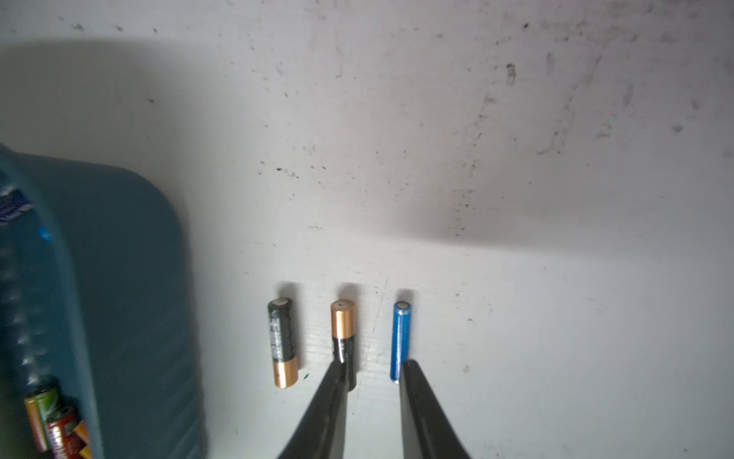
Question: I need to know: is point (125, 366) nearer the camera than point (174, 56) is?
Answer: Yes.

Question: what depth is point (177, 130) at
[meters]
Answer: About 0.152m.

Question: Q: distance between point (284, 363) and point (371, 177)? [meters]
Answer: About 0.113m.

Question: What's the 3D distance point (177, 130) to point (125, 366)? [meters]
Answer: About 0.120m.

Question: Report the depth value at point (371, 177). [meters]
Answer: About 0.142m.

